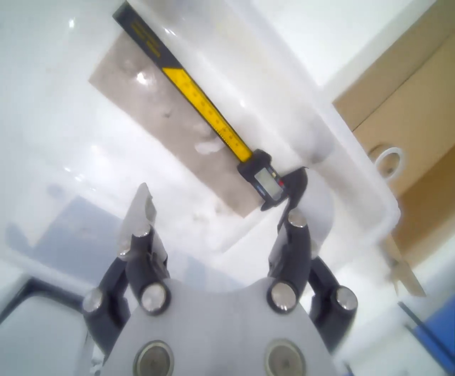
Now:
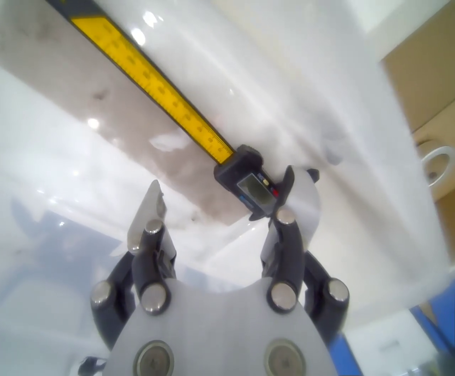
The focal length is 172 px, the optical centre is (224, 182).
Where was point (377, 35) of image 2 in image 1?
[336, 80]
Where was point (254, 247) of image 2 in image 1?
[262, 238]
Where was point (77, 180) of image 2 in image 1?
[132, 177]
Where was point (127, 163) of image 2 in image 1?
[174, 163]
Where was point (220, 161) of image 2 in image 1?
[242, 160]
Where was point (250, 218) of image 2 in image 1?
[262, 208]
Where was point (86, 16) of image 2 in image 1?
[172, 68]
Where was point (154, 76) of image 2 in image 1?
[207, 104]
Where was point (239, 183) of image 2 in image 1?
[256, 175]
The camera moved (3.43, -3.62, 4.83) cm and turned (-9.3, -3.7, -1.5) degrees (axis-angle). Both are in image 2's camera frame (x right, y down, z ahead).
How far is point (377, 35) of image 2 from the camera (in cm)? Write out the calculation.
Match in image 1: (336, 80)
Lens distortion: too large to triangulate
Depth: about 9.2 cm
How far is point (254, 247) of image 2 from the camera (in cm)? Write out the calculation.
Match in image 1: (262, 238)
Lens distortion: small
Corrected for the turn = (262, 238) rotated by (9.3, 3.7, 1.5) degrees = (271, 210)
Shift in y = 210 - 247 = -37 px
Pixels from centre = 210 - 182 = 28 px
Depth = (focal length * move down - pixels from centre * move ahead) / shift = (172 * (-3.62) - 28 * 4.83) / (-37) = (-622.64 - 135.24) / (-37) = -757.88 / (-37) = 20.5 cm
